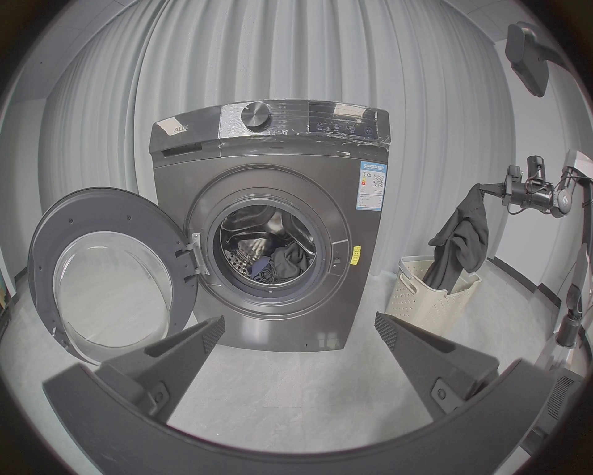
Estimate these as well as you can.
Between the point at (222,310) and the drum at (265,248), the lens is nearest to the point at (222,310).
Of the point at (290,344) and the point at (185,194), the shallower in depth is the point at (185,194).
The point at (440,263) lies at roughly 45.8 cm from the camera.
